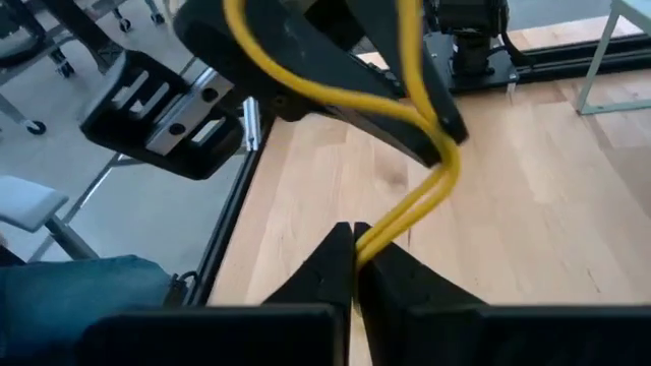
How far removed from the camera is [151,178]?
198.6cm

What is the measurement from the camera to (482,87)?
1.743 feet

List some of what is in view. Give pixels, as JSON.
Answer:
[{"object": "yellow rubber band", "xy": [407, 219]}]

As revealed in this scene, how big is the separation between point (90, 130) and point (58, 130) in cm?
338.5

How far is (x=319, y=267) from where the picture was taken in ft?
0.238

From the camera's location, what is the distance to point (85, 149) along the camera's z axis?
94.33 inches

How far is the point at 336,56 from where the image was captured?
0.268ft

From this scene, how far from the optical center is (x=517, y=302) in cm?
30.9

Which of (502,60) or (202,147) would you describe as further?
(502,60)

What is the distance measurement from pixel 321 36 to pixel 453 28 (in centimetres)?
49.2

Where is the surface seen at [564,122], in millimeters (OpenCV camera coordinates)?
(331, -80, 453)

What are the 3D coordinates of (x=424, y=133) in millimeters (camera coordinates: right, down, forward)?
(21, -10, 70)

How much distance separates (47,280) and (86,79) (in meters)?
3.502

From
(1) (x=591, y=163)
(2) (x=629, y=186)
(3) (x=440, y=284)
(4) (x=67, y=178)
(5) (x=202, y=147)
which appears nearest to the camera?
(3) (x=440, y=284)

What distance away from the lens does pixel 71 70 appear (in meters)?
3.672

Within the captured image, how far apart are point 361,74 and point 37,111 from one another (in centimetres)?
415.9

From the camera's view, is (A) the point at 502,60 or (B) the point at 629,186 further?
(A) the point at 502,60

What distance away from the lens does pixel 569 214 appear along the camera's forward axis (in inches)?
14.12
